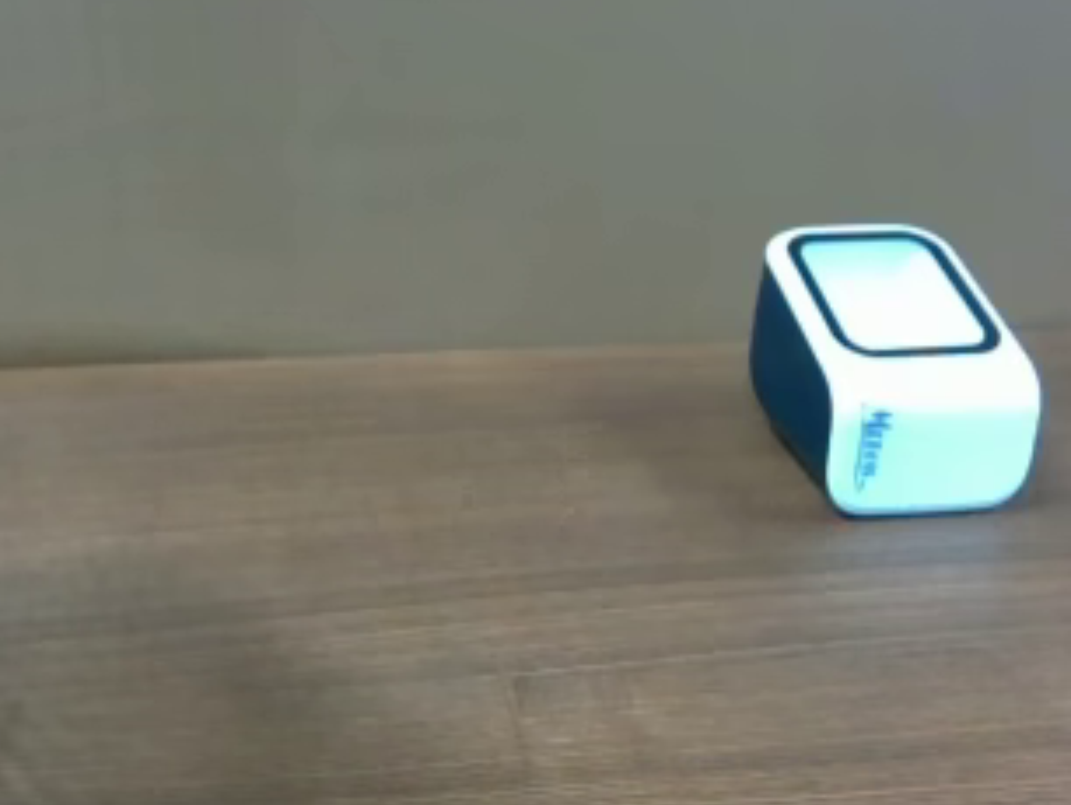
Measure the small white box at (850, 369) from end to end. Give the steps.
Actual size ≈ 12.0 cm
Edges: (750, 369), (1034, 369)
Size in pixels = 1034 - 750 = 284 px
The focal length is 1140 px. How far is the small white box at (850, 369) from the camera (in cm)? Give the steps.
Depth = focal length × actual size / size in pixels = 1140 × 12.0 / 284 = 48.2 cm
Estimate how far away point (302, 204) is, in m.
0.593
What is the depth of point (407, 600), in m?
0.427
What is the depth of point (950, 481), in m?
0.464
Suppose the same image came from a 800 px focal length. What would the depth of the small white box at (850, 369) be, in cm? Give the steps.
Depth = focal length × actual size / size in pixels = 800 × 12.0 / 284 = 33.8 cm
